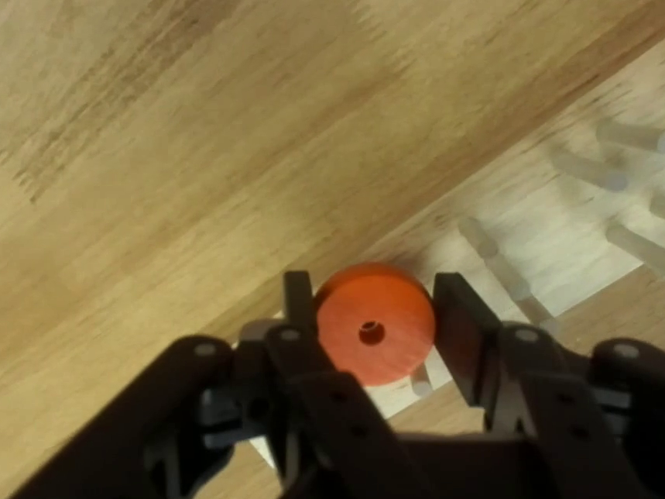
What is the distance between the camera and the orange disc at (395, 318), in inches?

6.4 inches

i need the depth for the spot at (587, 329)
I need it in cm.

20.5 centimeters

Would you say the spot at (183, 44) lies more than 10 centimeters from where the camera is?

yes

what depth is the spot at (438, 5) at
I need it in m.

0.180 meters

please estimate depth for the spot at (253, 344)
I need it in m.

0.131 meters

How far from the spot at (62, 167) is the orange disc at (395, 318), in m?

0.130 meters

